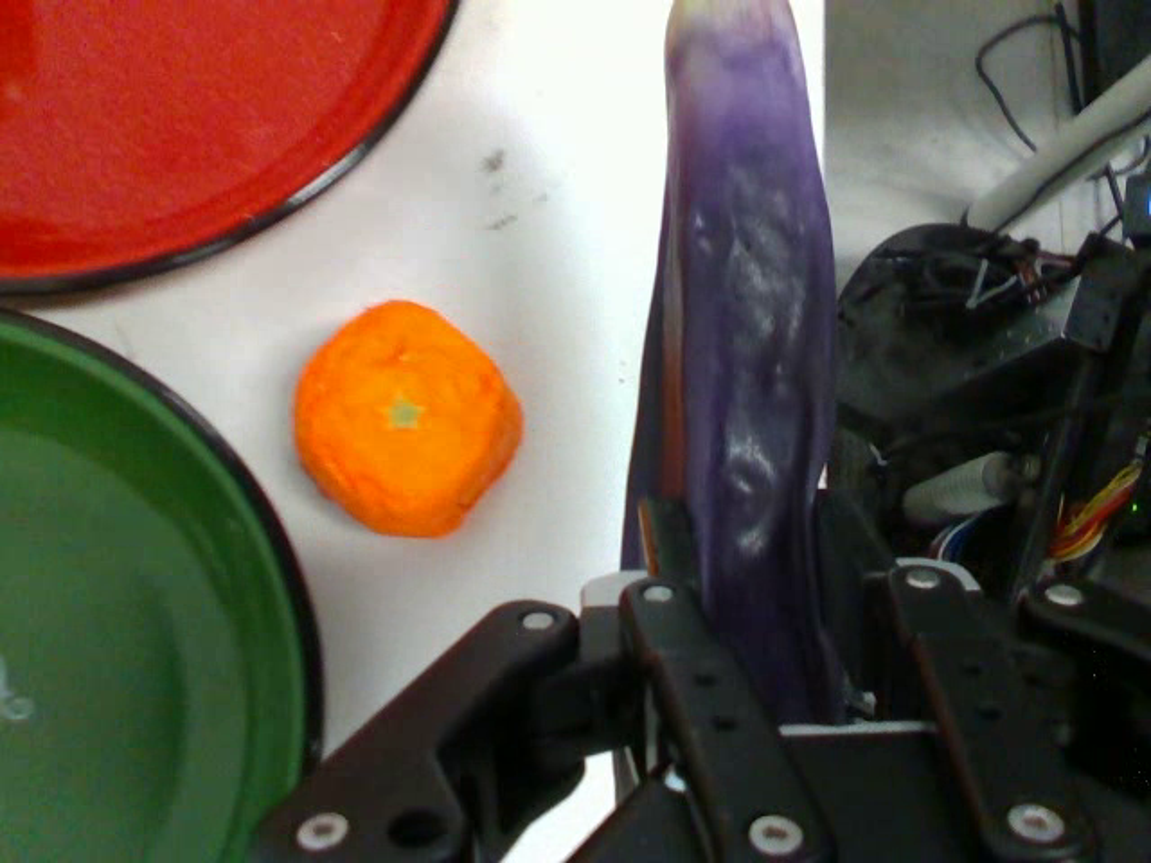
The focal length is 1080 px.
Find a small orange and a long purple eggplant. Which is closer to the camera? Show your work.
Small orange: pixel (405, 443), depth ≈ 27.0 cm
Long purple eggplant: pixel (749, 360), depth ≈ 18.2 cm
Depths: 18.2 < 27.0
Answer: long purple eggplant
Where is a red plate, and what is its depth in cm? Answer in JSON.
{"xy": [162, 128], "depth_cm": 31.5}
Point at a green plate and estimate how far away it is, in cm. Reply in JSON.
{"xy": [108, 631], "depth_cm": 29.2}
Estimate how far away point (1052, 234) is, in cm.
97.3
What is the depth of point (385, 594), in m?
0.307
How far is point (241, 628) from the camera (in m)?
0.289
